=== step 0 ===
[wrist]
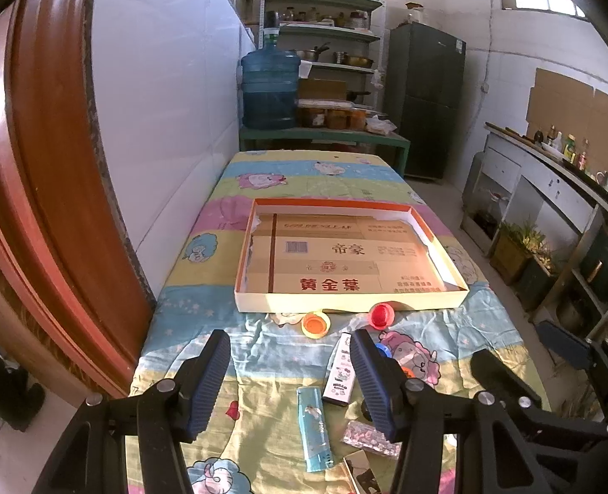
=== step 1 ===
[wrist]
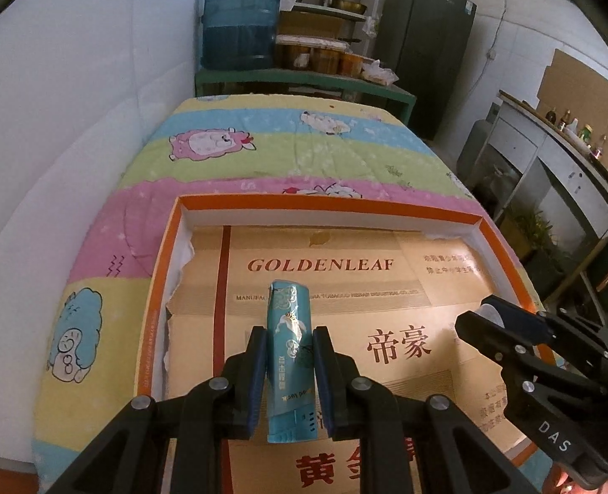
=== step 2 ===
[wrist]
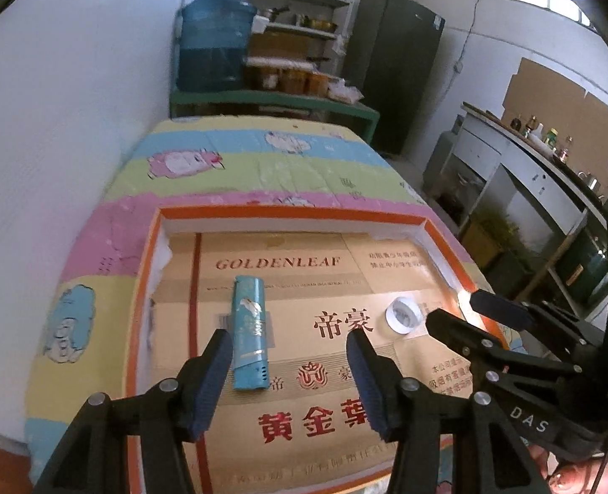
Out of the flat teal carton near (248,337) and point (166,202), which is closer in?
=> The flat teal carton near (248,337).
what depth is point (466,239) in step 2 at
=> 118.8 cm.
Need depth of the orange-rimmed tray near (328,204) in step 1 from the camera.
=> 20.2 cm.
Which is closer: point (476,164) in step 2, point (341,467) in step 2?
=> Point (341,467) in step 2.
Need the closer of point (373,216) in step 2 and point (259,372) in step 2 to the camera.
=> Point (259,372) in step 2.
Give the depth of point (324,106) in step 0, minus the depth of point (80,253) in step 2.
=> 88.7 cm.
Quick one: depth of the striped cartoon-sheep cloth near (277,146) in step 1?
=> 31.8 cm.
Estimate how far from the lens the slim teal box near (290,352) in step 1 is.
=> 10.8 cm.
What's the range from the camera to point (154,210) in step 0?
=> 29.0 cm.
